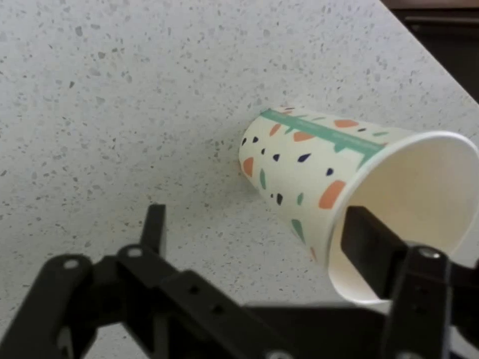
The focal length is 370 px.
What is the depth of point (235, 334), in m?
0.075
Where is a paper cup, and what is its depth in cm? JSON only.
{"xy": [326, 162], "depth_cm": 16.3}
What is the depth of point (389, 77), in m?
0.265
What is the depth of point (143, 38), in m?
0.201
